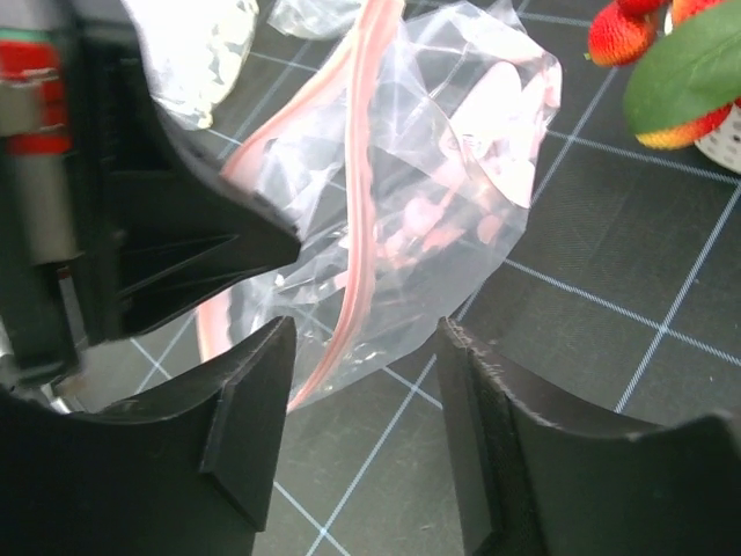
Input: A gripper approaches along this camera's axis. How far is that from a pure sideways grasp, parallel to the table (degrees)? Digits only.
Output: 58
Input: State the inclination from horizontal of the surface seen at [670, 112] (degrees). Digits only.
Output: 59
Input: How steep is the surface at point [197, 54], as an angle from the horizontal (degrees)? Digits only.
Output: 14
